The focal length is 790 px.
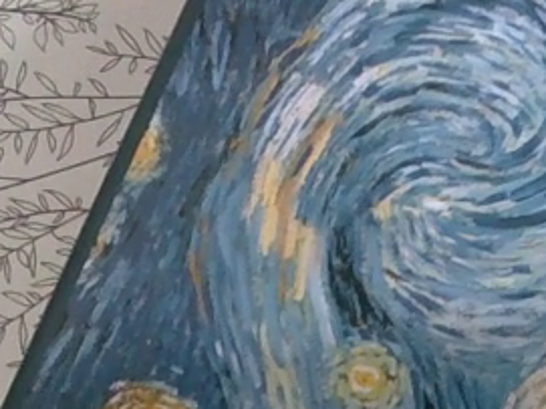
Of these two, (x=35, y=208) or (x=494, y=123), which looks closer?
(x=494, y=123)

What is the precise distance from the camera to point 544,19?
0.103m

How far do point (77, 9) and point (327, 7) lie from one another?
0.332 feet

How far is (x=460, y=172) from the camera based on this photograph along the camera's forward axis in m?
0.098

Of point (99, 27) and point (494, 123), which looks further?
point (99, 27)

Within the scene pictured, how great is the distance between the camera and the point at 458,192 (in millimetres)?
97

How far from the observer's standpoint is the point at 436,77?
101 millimetres

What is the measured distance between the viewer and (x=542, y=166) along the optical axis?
98 millimetres

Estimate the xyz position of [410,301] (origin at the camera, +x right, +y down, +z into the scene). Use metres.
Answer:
(0.017, 0.012, 0.094)

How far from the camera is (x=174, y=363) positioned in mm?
91

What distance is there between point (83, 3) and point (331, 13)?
4.01 inches

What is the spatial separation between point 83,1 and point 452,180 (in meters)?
0.120

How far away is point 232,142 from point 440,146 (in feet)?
0.084

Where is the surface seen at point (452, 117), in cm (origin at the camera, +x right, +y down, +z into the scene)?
(2.2, -1.1, 10.0)

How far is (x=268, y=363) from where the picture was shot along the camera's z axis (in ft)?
0.300

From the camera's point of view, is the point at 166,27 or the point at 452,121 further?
the point at 166,27

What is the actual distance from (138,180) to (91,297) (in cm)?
1.5

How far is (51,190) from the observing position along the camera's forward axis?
176mm

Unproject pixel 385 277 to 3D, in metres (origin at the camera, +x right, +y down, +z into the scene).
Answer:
(0.014, 0.009, 0.094)

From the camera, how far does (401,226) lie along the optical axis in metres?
0.096
